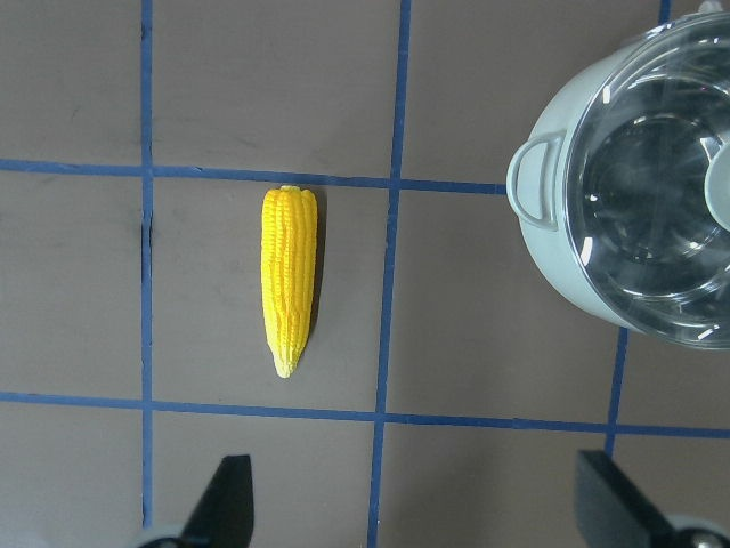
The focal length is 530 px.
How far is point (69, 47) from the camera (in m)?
0.49
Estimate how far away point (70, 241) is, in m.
0.52
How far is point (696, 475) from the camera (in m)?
0.55
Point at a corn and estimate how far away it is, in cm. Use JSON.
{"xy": [288, 277], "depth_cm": 48.0}
